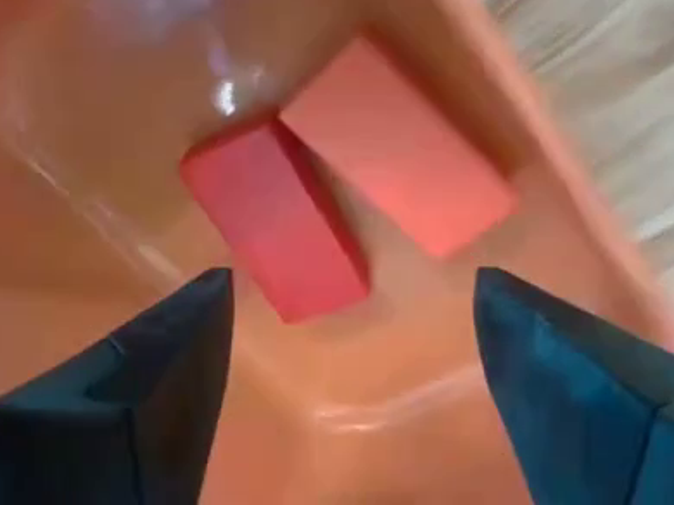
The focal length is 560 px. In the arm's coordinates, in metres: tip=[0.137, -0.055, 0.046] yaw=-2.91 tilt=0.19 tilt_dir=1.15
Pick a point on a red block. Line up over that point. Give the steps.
Red block: pixel (275, 222)
Going straight down, the gripper lands at: (365, 194)
Offset right in the image ≈ -0.024 m
Offset up in the image ≈ -0.012 m
Image right, in the arm's axes = (cos(yaw), sin(yaw)) = (cos(-2.91), sin(-2.91)) = (-0.973, -0.230)
Image up, in the arm's axes = (-sin(yaw), cos(yaw)) = (0.230, -0.973)
Move = offset right × image right + offset up × image up = -0.024 × (-0.973, -0.230) + (-0.012) × (0.230, -0.973) = (0.021, 0.017) m
Goal = tip + move = (0.137, -0.055) + (0.021, 0.017) = (0.158, -0.038) m
Distance to move = √(0.021² + 0.017²) = 0.027 m
Already lined up (within 0.02 m)? 0.027 ≥ 0.02, so no
